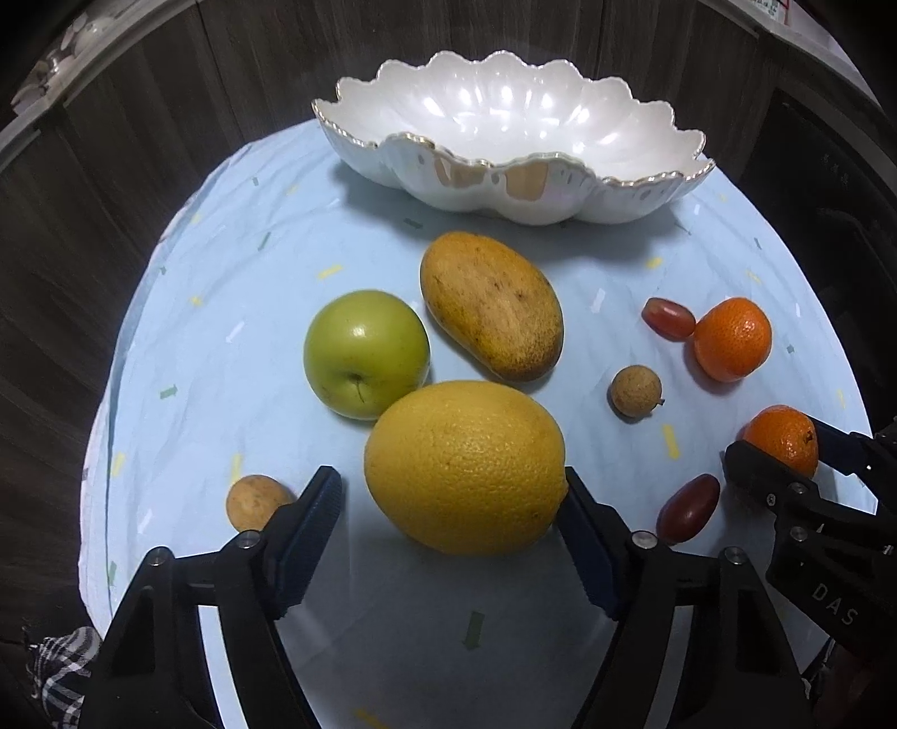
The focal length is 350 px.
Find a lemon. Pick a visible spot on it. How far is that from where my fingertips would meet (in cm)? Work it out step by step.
Where the fingertips would meet: pixel (443, 471), depth ~ 13.1 cm
Lemon: pixel (462, 461), depth ~ 7.9 cm
Forward = object depth - fingertip depth = 7.9 - 13.1 = -5.2 cm
Right of the fingertips ~ 0.4 cm
Down from the fingertips ~ -1.6 cm
Straight-line distance = sqrt(forward**2 + right**2 + down**2) = sqrt((-5.2)**2 + 0.4**2 + (-1.6)**2) = 5.5 cm
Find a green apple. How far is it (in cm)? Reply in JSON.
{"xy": [365, 342], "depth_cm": 10.8}
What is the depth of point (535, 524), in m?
0.085
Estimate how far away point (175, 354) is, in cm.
15.4
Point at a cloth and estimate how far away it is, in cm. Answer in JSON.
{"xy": [210, 398], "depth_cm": 14.2}
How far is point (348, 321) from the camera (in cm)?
10.9
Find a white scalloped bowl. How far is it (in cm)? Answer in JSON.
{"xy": [537, 145], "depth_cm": 23.3}
